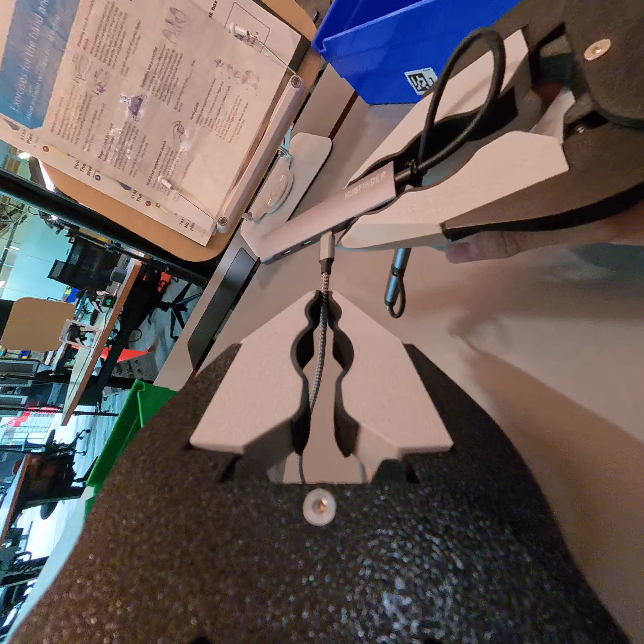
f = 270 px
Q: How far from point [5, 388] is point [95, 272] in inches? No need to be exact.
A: approx. 43 inches
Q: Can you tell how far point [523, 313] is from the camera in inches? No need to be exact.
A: approx. 7 inches
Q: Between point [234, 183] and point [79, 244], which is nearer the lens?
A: point [234, 183]
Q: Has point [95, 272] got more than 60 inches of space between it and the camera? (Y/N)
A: Y
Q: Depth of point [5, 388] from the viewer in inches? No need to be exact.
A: approx. 82 inches
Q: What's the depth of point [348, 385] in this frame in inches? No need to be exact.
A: approx. 3 inches
